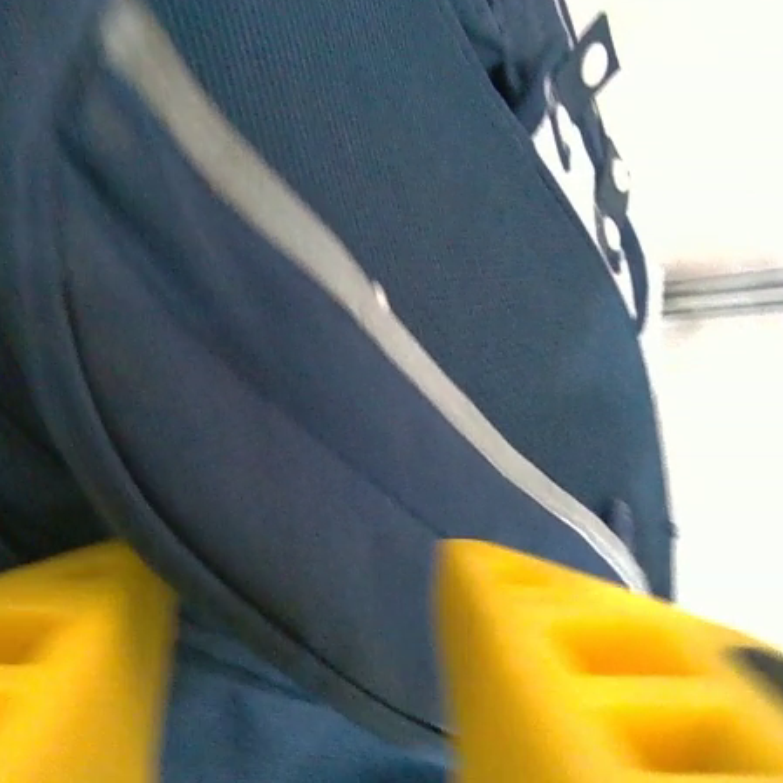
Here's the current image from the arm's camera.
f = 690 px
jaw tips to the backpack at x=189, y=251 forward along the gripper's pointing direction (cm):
2.1
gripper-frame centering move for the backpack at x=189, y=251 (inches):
left by 0.6, then up by 1.6
